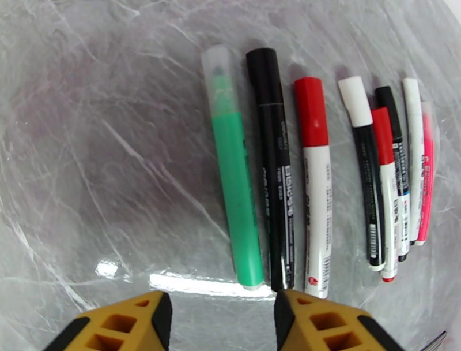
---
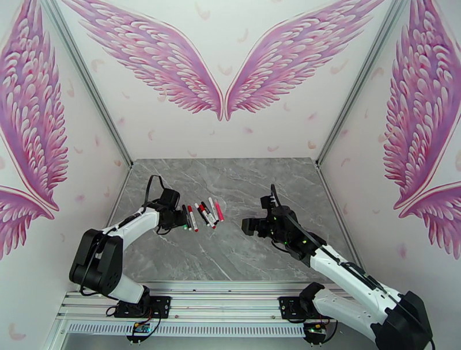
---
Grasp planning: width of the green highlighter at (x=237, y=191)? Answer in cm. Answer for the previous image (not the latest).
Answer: 1.4
